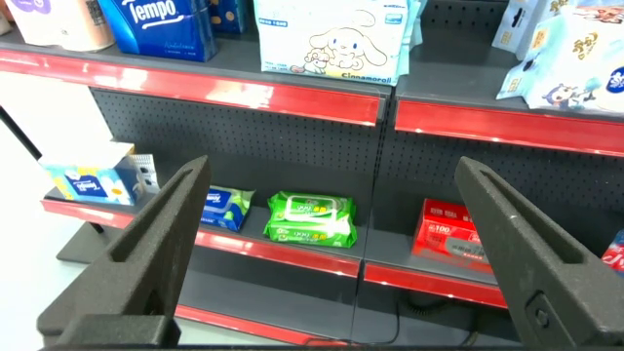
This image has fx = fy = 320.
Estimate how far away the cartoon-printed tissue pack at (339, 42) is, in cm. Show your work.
Actual size ~ 20.8 cm
Opposite edges: (260, 42), (409, 42)
Apparent size = 409 - 260 = 149 px
Distance = focal length * actual size / apparent size = 320 * 20.8 / 149 = 44.7 cm
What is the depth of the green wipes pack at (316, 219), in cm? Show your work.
Actual size ~ 17.8 cm
Opposite edges: (271, 215), (352, 223)
Apparent size = sqrt((352 - 271)**2 + (223 - 215)**2) = 81 px
Distance = focal length * actual size / apparent size = 320 * 17.8 / 81 = 70.3 cm
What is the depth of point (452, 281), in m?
0.679
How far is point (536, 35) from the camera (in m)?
0.377
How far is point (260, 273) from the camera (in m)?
1.039
